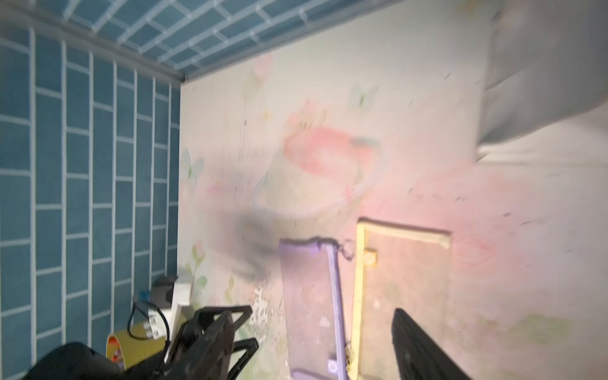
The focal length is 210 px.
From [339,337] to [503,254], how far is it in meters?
0.251

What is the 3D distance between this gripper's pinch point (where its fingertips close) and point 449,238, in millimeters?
248

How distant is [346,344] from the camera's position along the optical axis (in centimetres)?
34.2

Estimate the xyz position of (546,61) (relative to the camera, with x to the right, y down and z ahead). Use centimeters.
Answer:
(24.7, -12.9, 21.9)

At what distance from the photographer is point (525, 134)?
0.230 metres

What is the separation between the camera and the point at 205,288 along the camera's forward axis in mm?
542

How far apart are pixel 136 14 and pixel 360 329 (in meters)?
0.645

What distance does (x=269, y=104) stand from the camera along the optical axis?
42.4cm

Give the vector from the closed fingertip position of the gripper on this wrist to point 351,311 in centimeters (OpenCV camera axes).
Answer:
(7.0, 11.9, 24.1)

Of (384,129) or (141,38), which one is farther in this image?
(141,38)

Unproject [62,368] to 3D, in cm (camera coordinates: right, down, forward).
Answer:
(-22.0, 14.5, 19.2)

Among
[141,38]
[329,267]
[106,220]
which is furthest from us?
[106,220]

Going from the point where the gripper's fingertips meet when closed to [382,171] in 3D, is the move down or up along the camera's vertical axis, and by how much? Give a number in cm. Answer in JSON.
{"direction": "up", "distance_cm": 8.3}

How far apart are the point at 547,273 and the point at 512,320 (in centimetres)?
6.0

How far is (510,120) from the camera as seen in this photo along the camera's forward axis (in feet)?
0.776

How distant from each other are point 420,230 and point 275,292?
0.283 m

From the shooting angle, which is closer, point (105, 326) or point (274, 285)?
point (274, 285)

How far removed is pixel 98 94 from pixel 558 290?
83.7 cm

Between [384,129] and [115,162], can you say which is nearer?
[384,129]

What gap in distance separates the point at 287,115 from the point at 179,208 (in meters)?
0.421

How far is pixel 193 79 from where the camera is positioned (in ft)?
1.854

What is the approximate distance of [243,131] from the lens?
462 mm

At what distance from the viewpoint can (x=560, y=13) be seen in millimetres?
215

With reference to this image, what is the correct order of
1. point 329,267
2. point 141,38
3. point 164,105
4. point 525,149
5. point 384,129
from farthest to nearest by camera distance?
point 164,105
point 141,38
point 329,267
point 384,129
point 525,149

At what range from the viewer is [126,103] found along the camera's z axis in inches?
20.79

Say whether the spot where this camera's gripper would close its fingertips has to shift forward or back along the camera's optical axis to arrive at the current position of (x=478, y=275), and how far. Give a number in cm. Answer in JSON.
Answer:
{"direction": "forward", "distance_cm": 15.7}

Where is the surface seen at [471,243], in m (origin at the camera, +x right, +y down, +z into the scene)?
(0.198, 0.053, 0.256)
